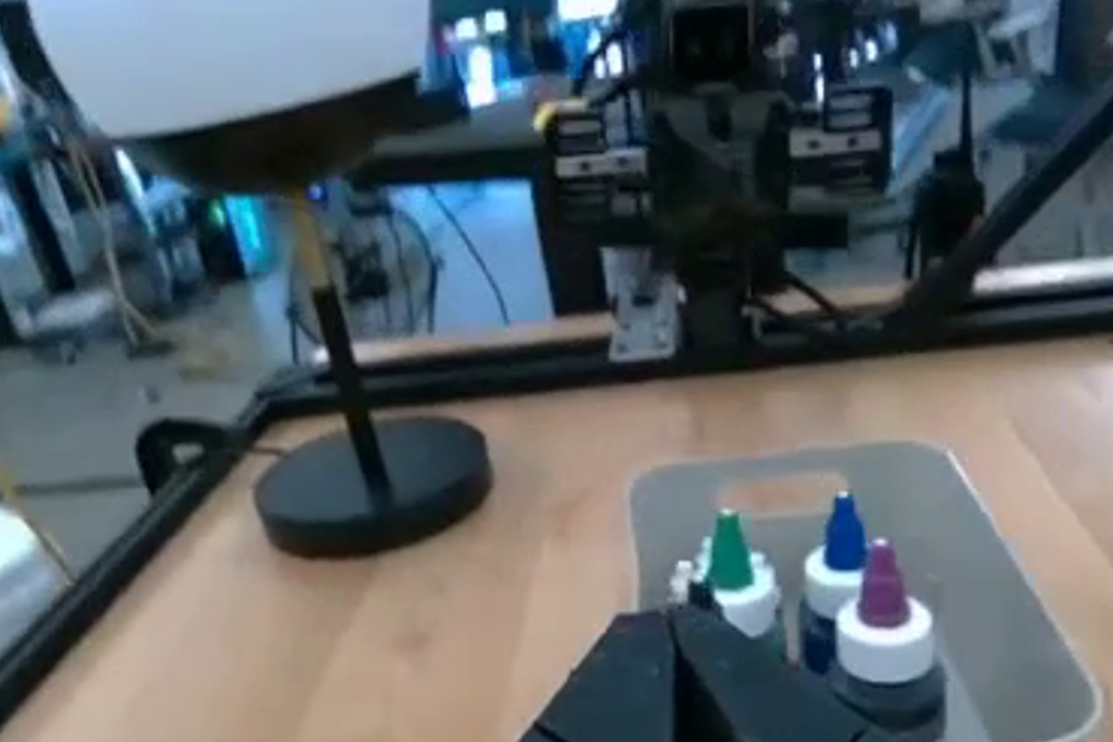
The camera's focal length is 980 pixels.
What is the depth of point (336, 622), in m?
0.529
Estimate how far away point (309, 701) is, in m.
0.473
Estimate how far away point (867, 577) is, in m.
0.289
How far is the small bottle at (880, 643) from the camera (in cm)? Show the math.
Physical span: about 2.8 cm
Edges: (837, 643), (936, 643)
Span in the image = 936 - 837 = 99 px
Depth = focal length * physical span / span in the image = 980 * 2.8 / 99 = 27.7 cm
